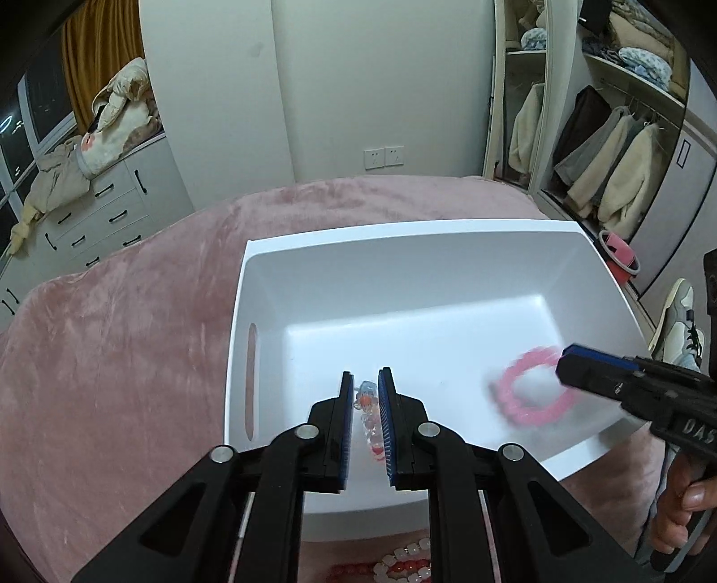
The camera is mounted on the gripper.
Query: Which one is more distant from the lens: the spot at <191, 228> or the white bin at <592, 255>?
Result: Looks like the spot at <191, 228>.
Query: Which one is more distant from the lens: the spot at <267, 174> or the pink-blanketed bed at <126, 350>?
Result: Looks like the spot at <267, 174>.
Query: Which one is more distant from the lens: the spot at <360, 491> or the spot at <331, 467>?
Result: Looks like the spot at <360, 491>.
